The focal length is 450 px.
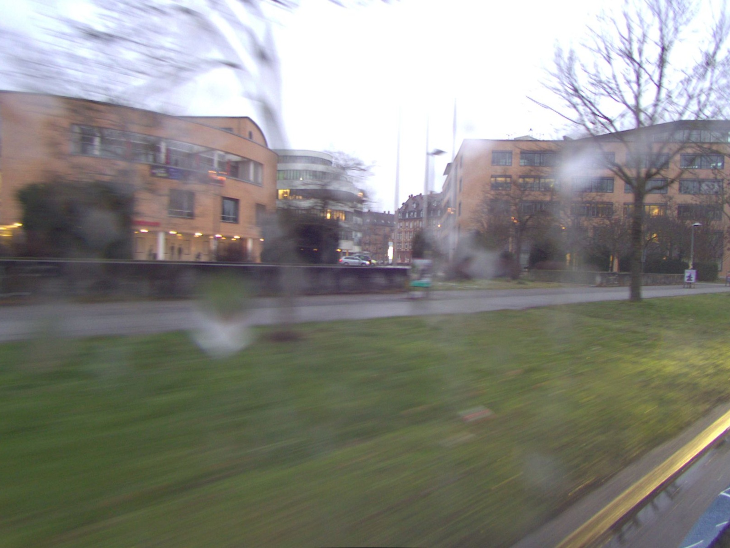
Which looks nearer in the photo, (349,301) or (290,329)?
(290,329)

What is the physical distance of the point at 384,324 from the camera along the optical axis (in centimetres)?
819

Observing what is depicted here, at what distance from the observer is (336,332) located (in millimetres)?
7207

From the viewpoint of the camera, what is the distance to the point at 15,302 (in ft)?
31.0

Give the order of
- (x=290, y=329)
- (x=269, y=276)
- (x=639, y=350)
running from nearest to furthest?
(x=290, y=329), (x=639, y=350), (x=269, y=276)

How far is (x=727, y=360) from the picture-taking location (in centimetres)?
663

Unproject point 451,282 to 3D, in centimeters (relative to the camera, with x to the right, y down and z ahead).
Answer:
(436, 41, 2265)

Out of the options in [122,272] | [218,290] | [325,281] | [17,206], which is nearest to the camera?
[122,272]

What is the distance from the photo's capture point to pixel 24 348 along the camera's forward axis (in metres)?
5.08

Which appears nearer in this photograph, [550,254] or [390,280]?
[390,280]

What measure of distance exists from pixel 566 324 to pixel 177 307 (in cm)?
839

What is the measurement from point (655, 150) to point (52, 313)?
1606cm

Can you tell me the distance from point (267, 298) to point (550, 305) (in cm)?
804

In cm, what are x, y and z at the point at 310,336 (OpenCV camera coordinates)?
(-78, 86, 653)

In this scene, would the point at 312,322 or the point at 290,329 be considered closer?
the point at 290,329

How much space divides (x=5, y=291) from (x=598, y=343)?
1157 cm

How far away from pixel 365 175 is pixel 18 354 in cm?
1618

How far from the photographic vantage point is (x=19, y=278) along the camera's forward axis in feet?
31.3

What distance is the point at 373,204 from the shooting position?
19.6m

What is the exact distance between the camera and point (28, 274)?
378 inches

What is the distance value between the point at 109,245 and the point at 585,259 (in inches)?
1518

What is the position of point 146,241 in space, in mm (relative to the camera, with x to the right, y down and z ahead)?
(-20131, -2875, 42053)

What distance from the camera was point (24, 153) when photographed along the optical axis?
117ft
